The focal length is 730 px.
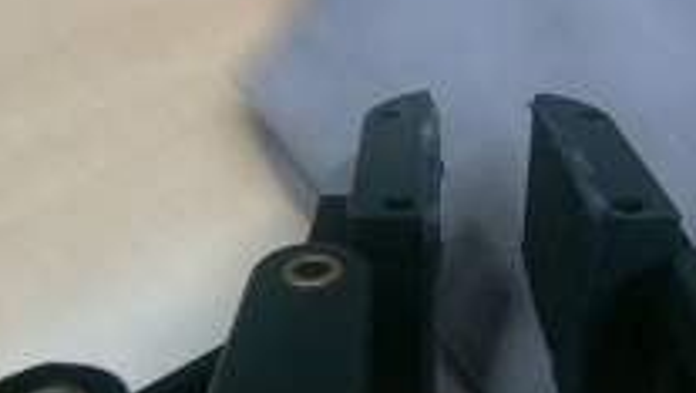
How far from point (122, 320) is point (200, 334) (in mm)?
14

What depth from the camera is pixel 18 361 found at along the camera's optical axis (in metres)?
0.130

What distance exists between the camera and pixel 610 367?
7.8 centimetres

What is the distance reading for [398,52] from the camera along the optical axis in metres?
0.153

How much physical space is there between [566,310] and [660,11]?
4.05 inches

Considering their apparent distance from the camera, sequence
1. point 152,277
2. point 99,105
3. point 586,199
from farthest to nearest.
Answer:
1. point 99,105
2. point 152,277
3. point 586,199

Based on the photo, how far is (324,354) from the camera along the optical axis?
0.204 feet

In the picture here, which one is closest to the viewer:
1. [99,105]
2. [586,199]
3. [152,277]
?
[586,199]

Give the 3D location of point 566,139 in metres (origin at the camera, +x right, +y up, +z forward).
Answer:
(0.026, 0.007, 0.086)

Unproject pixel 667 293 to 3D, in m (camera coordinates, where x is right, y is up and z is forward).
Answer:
(0.031, -0.010, 0.070)

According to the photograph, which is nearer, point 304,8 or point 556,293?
point 556,293

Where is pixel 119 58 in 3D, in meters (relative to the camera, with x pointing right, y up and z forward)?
(-0.049, 0.030, 0.162)

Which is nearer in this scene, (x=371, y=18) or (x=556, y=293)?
(x=556, y=293)

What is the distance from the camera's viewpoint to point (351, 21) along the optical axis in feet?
0.519

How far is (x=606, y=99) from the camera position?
0.141m

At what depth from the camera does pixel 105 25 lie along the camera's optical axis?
168 mm

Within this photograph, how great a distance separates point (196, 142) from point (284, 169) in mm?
22

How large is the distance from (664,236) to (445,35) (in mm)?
96

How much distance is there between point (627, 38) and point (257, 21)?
8.2cm

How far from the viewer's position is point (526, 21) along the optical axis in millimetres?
159

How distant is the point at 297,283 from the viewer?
71 mm

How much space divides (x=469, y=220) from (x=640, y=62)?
0.187 ft
